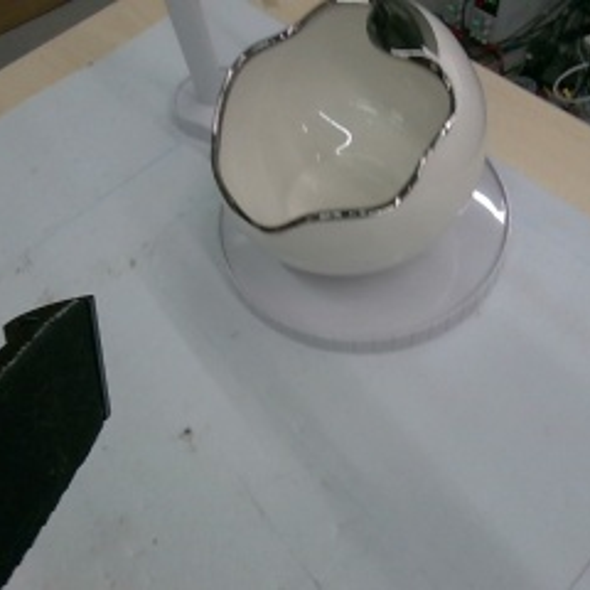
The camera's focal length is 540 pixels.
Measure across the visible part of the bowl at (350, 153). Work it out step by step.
Actual size ≈ 13.3 cm
Opposite edges: (212, 138), (485, 138)
Apparent size = 485 - 212 = 273 px
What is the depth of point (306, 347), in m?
0.286
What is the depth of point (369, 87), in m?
0.295
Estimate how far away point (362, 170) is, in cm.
31.8
